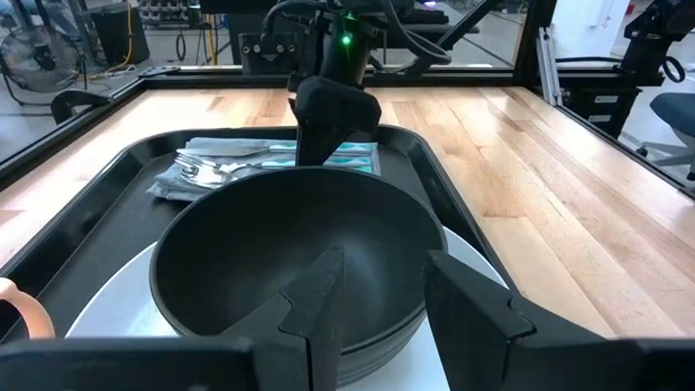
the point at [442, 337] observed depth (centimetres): 8.8
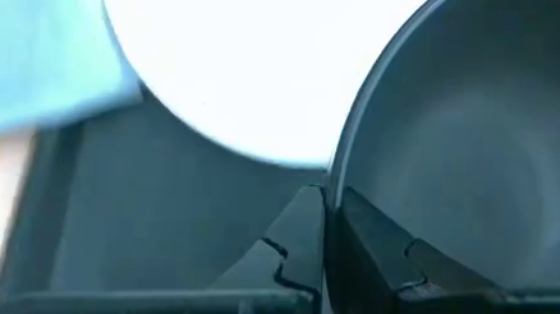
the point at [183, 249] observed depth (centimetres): 26.3
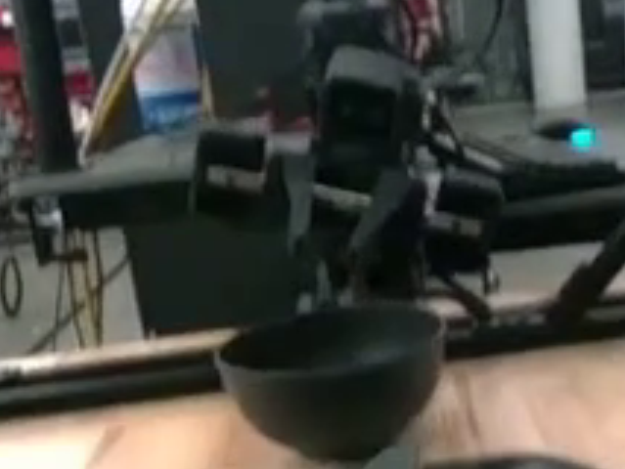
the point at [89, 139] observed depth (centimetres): 132.0
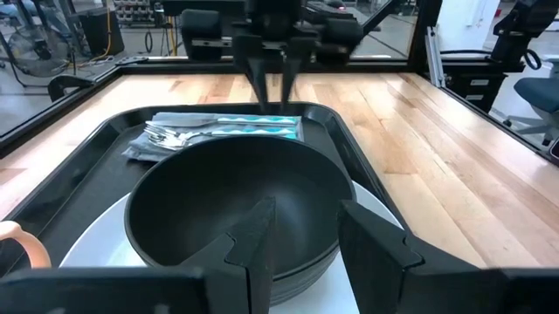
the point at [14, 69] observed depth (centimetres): 310.2
